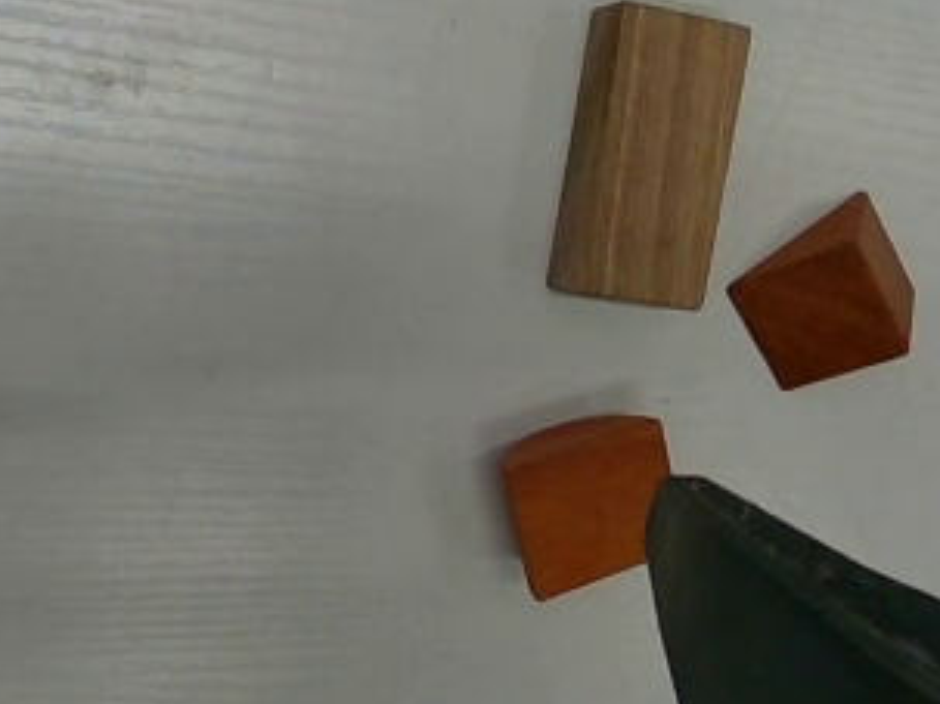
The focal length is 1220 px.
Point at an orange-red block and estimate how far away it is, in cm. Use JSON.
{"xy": [584, 503], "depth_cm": 24.7}
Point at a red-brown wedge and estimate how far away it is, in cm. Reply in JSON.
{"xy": [823, 286], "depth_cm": 25.9}
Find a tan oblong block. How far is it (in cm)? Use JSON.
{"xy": [649, 153], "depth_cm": 24.3}
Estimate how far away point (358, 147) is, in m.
0.24
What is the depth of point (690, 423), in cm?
27.0
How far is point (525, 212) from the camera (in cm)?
25.4
